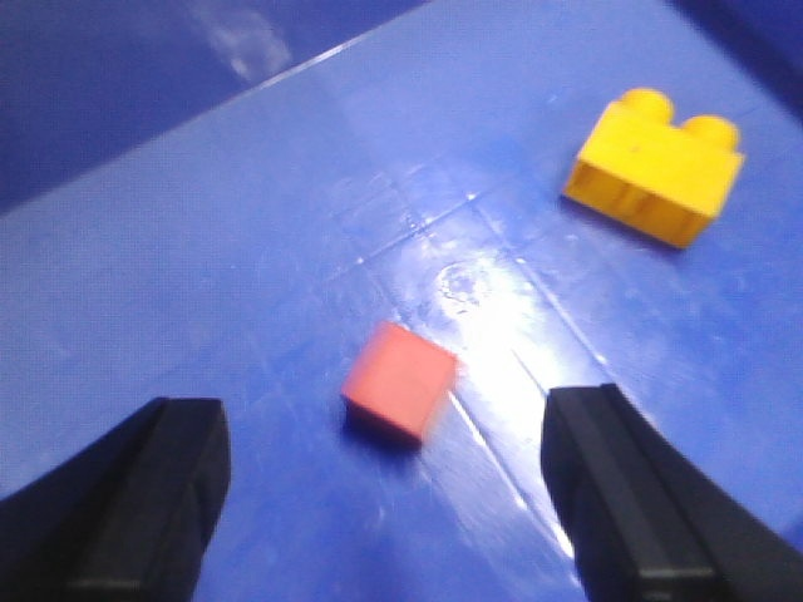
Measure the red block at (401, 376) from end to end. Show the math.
Real size ≈ 3.9 cm
Endpoints: (375, 427), (422, 338)
Size in pixels = √((422 − 375)² + (427 − 338)²) = 101 px
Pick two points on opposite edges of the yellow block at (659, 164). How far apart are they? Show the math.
Real size ≈ 6.1 cm
Endpoints: (591, 133), (726, 195)
Size in pixels = √((726 − 591)² + (195 − 133)²) = 149 px
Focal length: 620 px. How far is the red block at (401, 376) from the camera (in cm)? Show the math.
Distance = focal length × real size / size in pixels = 620 × 3.9 / 101 = 23.9 cm
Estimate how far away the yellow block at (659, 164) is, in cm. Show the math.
Distance = focal length × real size / size in pixels = 620 × 6.1 / 149 = 25.4 cm
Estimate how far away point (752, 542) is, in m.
0.070
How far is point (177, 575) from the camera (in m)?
0.080
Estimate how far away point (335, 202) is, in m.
0.308
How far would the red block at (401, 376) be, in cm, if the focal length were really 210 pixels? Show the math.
Distance = focal length × real size / size in pixels = 210 × 3.9 / 101 = 8.1 cm
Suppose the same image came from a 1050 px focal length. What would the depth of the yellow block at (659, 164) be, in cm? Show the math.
Distance = focal length × real size / size in pixels = 1050 × 6.1 / 149 = 43.0 cm
